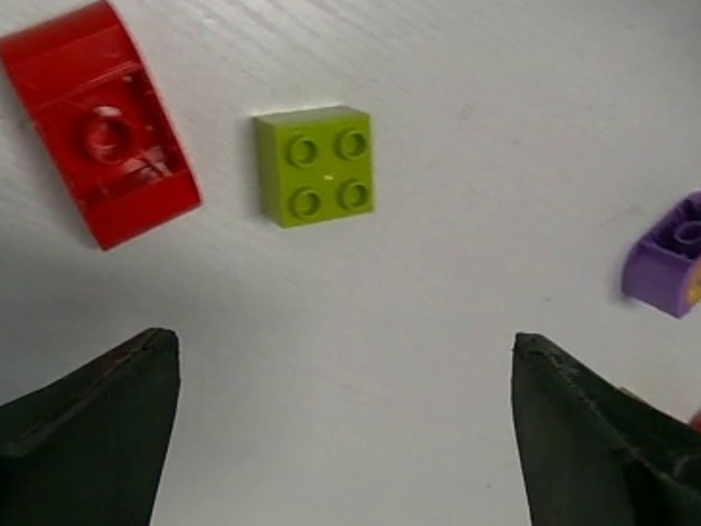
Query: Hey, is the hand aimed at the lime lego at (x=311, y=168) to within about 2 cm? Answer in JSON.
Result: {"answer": false}
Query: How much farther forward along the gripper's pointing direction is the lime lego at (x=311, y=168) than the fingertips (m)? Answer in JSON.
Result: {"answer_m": 0.084}
